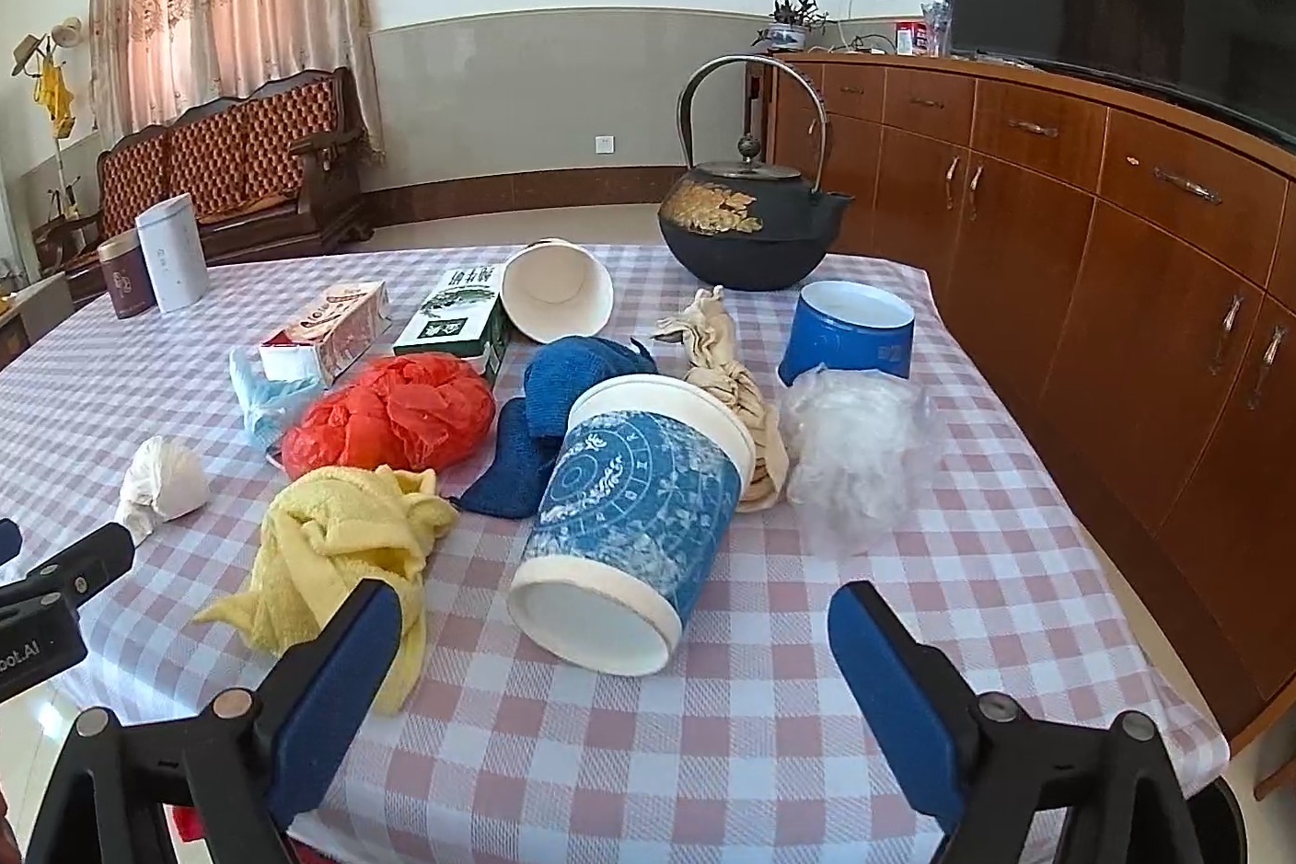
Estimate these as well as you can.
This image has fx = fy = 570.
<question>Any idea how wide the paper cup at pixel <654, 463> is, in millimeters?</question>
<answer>about 56 millimeters</answer>
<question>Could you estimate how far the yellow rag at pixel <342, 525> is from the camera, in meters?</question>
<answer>about 0.166 meters</answer>
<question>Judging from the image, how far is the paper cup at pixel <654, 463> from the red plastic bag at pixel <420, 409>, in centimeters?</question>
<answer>about 11.9 centimeters</answer>
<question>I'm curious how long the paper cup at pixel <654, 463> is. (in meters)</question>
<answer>about 0.101 meters</answer>
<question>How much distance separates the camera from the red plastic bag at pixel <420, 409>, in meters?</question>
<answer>about 0.238 meters</answer>
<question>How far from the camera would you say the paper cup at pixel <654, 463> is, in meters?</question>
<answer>about 0.173 meters</answer>
